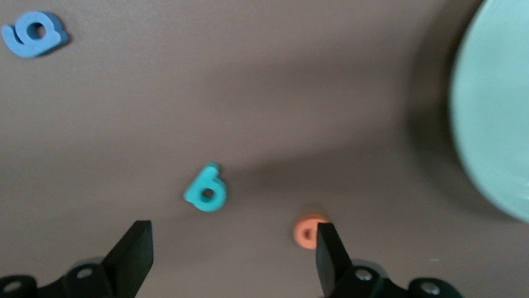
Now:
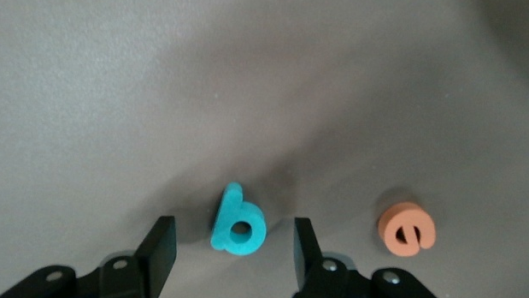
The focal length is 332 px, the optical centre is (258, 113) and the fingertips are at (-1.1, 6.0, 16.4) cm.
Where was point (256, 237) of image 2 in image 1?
[217, 202]
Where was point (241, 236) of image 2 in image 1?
[206, 198]
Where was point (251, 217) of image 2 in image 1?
[218, 189]
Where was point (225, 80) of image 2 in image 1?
[231, 96]
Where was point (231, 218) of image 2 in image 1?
[203, 184]
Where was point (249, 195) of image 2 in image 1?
[222, 174]
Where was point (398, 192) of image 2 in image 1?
[316, 205]
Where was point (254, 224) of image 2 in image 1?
[218, 194]
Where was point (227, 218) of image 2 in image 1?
[201, 184]
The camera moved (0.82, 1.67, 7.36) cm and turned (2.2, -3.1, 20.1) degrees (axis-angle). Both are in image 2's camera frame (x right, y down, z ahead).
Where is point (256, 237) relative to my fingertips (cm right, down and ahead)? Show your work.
Match in image 1: (217, 202)
Lens distortion: small
With the camera's turn undone = (217, 202) rotated by (-2.2, 3.1, -20.1) degrees = (270, 221)
Shift in y = 221 - 237 = -16 px
Pixels from centre = 221 - 113 = 108 px
Depth = (focal length * move down - pixels from centre * move ahead) / shift = (332 * 1.67 - 108 * 7.36) / (-16) = (554.44 - 794.88) / (-16) = -240.44 / (-16) = 15.0 cm
Right of the camera = (x - centre x) * depth / focal length = (256 - 258) * 15.0 / 332 = -0.1 cm
Down from the camera = (y - centre y) * depth / focal length = (237 - 113) * 15.0 / 332 = 5.6 cm
From the fingertips = (right, down, depth) - fingertips = (-0.1, 5.6, 15.0) - (-1.1, 6.0, 16.4) = (1.0, -0.4, -1.4) cm
Is that point where the fingertips would close? yes
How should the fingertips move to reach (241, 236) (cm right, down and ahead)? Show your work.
Match in image 1: (206, 198)
Lens distortion: small
With the camera's turn undone = (206, 198) rotated by (-2.2, 3.1, -20.1) degrees = (258, 221)
Shift in x = 258 - 241 = 17 px
Pixels from centre = 258 - 258 = 0 px
Depth = (focal length * move right - pixels from centre * move ahead) / shift = (332 * 0.82 - 0 * 7.36) / 17 = (272.24 - 0) / 17 = 272.24 / 17 = 16.0 cm
Right of the camera = (x - centre x) * depth / focal length = (241 - 258) * 16.0 / 332 = -0.8 cm
Down from the camera = (y - centre y) * depth / focal length = (236 - 113) * 16.0 / 332 = 5.9 cm
From the fingertips = (right, down, depth) - fingertips = (-0.8, 5.9, 16.0) - (-1.1, 6.0, 16.4) = (0.3, -0.1, -0.4) cm
Is that point where the fingertips would close? yes
